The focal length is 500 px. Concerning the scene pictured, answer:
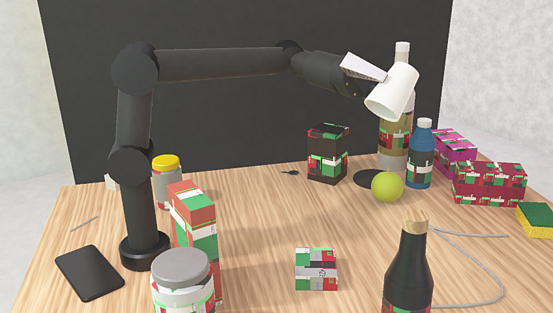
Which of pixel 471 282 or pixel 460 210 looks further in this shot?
pixel 460 210

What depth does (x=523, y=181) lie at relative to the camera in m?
1.014

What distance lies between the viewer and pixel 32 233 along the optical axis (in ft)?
7.881

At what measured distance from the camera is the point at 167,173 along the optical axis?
1.017 meters

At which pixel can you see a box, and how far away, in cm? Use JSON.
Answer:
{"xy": [451, 150], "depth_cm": 113.5}

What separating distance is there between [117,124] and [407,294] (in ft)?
1.639

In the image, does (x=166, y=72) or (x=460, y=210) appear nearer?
(x=166, y=72)

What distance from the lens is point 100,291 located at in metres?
0.808

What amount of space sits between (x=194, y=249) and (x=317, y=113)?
2.625 feet

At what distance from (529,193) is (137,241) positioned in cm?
83.2

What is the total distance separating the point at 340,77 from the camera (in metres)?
0.867

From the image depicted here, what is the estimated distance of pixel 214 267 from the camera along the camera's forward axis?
29.68 inches

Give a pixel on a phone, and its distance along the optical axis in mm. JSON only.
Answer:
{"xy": [89, 273], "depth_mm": 852}

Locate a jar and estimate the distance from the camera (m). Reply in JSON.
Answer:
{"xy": [165, 176], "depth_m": 1.017}

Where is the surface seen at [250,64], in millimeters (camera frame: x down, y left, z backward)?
(-166, 46, -899)

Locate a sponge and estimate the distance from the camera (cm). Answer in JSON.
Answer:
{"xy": [535, 219], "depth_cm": 93.9}

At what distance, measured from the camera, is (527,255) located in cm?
89.0

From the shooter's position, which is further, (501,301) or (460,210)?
(460,210)

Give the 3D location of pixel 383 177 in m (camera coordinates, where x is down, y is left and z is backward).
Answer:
(0.044, -0.224, -1.048)

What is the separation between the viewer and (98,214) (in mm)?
1048

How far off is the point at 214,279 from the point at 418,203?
1.667ft
